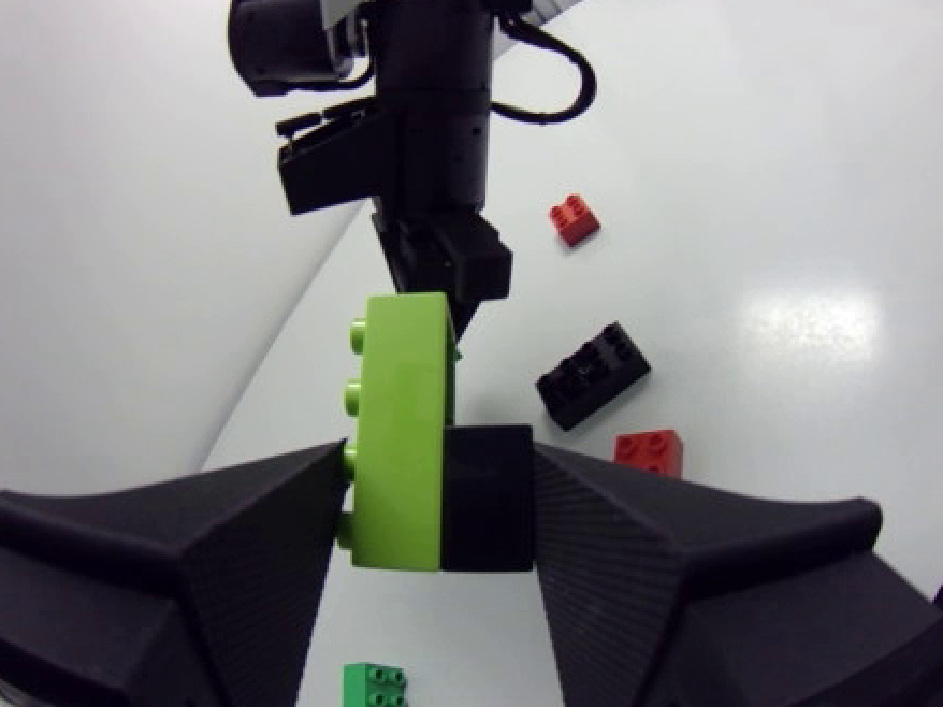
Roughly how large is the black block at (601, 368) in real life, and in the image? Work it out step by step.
Physical span ≈ 5.9 cm
Edge pixels: (548, 409), (632, 345)
Span in the image = √((632 − 548)² + (409 − 345)²) = 106 px
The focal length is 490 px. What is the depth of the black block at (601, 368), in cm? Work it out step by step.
Depth = focal length × physical span ÷ span in the image = 490 × 5.9 ÷ 106 = 27.3 cm
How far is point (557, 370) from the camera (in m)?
0.28
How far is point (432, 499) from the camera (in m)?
0.10
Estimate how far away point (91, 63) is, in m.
0.54
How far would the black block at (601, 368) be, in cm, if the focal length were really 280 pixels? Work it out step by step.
Depth = focal length × physical span ÷ span in the image = 280 × 5.9 ÷ 106 = 15.6 cm
